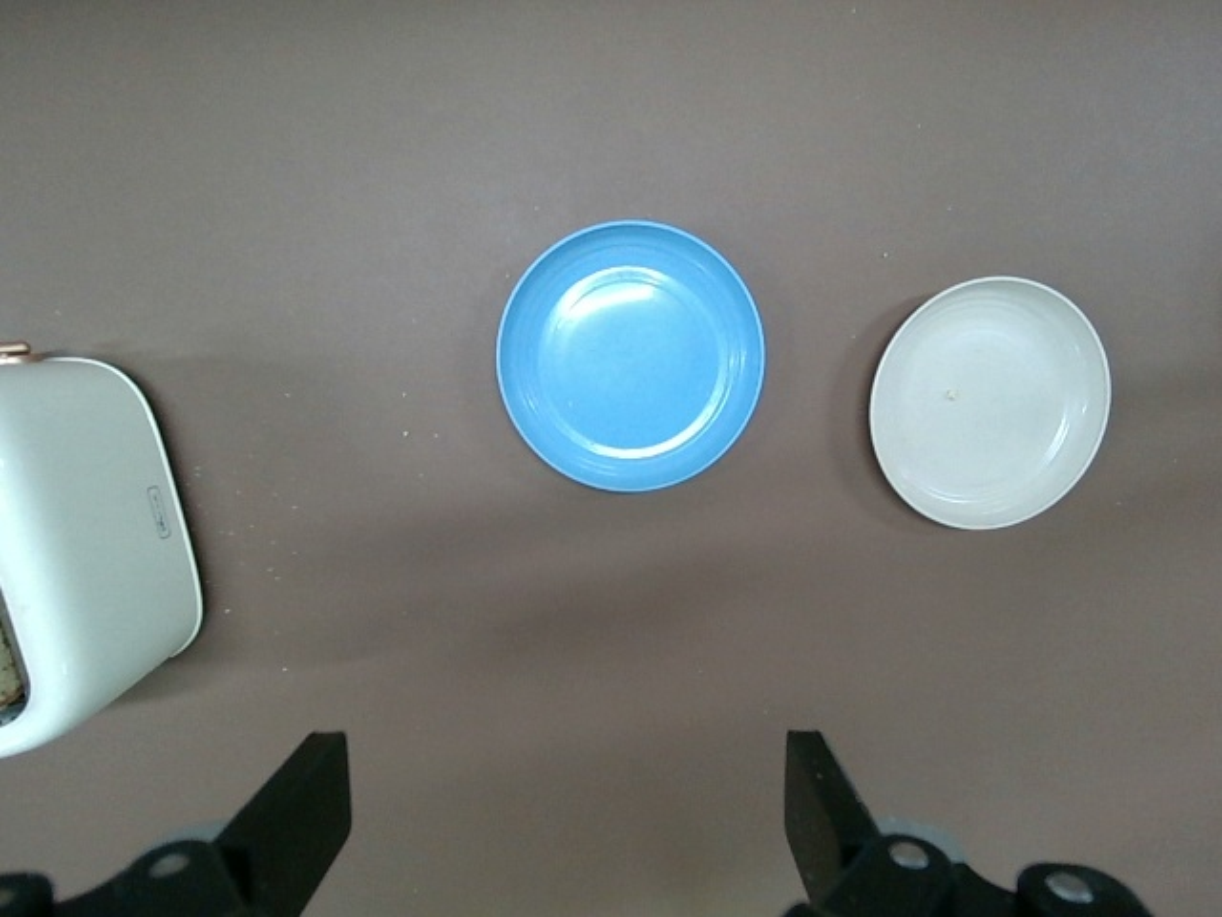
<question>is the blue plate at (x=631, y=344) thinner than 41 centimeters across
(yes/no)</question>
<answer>yes</answer>
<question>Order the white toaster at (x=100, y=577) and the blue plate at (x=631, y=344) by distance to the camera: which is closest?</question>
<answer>the white toaster</answer>
